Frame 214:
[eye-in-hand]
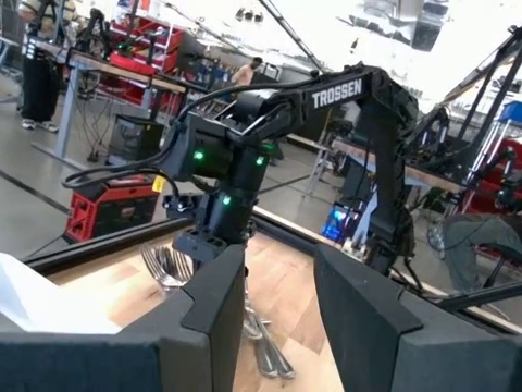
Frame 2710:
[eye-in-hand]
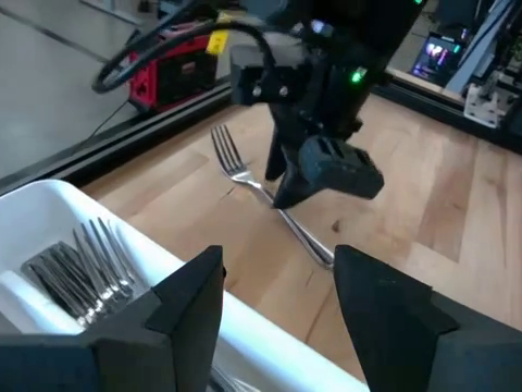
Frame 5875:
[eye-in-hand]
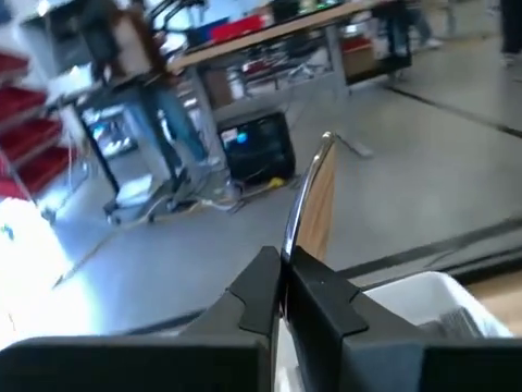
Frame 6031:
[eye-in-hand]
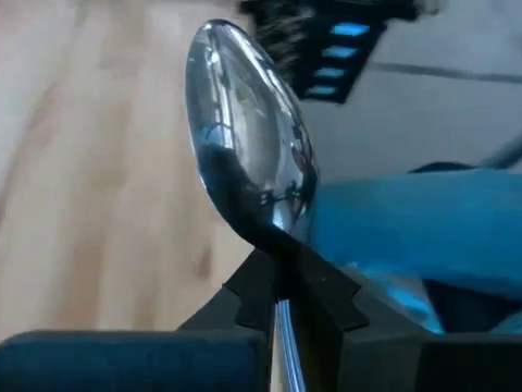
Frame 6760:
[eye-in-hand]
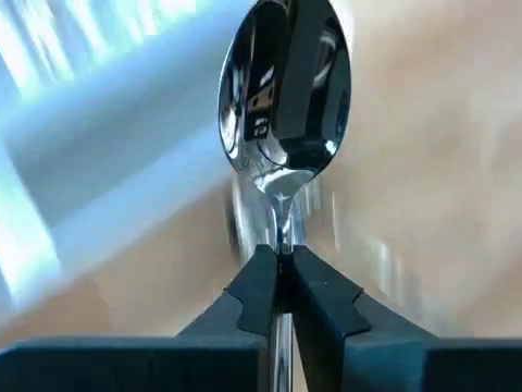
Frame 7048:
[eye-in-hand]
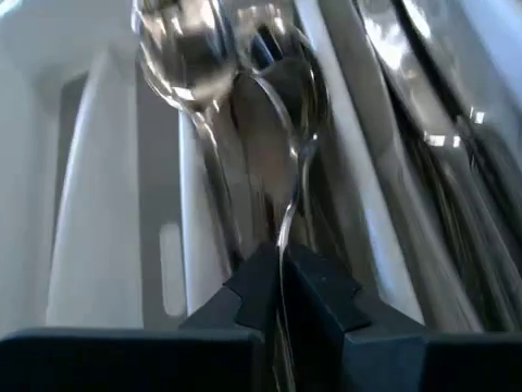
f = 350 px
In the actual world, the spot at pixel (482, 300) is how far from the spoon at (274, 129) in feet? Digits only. 0.3
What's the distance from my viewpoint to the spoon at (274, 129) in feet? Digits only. 0.4
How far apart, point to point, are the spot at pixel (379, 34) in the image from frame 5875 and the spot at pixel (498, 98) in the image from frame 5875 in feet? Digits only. 5.1
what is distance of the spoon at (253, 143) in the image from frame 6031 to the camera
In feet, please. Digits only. 0.3
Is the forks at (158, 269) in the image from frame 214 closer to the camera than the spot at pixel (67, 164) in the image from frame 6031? no
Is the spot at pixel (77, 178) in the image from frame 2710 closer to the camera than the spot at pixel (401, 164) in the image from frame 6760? no
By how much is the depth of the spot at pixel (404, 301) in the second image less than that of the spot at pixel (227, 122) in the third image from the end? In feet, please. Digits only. 0.1
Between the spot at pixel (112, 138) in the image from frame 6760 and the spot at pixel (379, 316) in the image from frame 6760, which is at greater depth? spot at pixel (112, 138) in the image from frame 6760
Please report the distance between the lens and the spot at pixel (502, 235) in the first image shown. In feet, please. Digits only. 6.9
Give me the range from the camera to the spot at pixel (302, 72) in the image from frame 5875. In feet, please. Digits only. 11.4
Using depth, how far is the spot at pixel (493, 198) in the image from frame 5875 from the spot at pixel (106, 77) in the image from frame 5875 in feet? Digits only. 7.7
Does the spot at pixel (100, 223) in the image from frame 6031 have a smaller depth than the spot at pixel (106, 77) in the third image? yes
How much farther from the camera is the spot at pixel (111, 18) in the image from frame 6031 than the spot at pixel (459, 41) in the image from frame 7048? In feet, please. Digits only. 1.1
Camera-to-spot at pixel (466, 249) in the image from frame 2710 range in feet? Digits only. 1.2
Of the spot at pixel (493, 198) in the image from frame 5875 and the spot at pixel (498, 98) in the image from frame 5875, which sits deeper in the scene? spot at pixel (498, 98) in the image from frame 5875
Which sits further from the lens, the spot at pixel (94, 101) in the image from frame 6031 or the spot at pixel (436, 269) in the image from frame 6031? spot at pixel (436, 269) in the image from frame 6031
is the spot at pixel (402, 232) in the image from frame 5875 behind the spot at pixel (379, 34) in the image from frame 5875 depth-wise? no
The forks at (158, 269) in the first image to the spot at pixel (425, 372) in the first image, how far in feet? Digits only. 1.7
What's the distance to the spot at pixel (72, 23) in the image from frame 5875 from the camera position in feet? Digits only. 6.6
